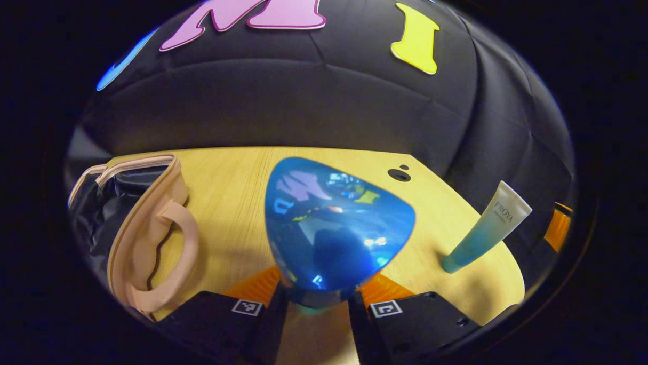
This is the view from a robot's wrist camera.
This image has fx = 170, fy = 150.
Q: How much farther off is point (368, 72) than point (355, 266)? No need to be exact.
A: approx. 0.22 m
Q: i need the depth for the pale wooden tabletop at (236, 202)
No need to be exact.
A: approx. 0.23 m
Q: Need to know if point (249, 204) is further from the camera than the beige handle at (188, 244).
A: yes
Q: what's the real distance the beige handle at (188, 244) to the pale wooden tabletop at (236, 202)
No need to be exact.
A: approx. 0.13 m
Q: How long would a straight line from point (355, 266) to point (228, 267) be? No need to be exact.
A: approx. 0.15 m
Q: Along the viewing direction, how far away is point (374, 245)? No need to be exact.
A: approx. 0.06 m
